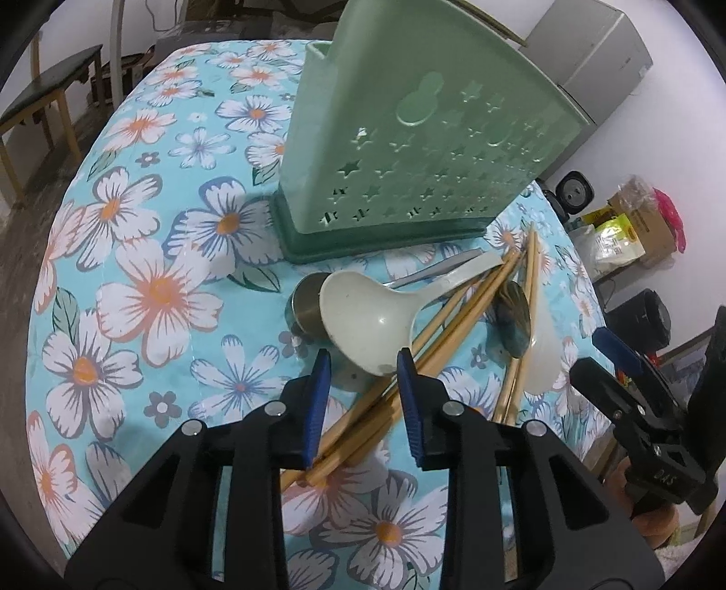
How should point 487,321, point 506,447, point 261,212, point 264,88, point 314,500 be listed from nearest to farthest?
1. point 506,447
2. point 314,500
3. point 261,212
4. point 487,321
5. point 264,88

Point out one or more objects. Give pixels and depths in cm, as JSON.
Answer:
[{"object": "green star-punched utensil holder", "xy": [408, 150], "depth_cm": 10.8}, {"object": "bamboo chopsticks", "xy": [470, 315], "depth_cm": 17.0}, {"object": "pale green plastic ladle", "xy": [367, 320], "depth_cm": 13.6}]

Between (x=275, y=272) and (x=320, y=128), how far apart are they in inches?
3.12

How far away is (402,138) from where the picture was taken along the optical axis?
0.10 meters

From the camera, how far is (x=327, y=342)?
5.36 inches

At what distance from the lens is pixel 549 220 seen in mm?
311

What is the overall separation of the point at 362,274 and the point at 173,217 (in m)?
0.11

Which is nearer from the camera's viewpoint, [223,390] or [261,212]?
[223,390]

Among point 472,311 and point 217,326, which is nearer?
point 217,326

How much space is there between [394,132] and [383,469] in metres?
0.15

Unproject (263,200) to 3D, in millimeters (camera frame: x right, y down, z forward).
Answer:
(-63, -56, 161)

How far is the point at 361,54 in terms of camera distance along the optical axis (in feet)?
0.20

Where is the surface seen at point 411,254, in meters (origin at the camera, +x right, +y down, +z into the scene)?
(0.031, -0.023, 0.182)

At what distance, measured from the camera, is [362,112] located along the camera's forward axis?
0.268 ft

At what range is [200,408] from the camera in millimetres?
98

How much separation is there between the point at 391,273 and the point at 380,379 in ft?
0.21

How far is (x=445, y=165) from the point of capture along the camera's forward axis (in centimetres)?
12.6

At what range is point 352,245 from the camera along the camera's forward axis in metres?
0.16
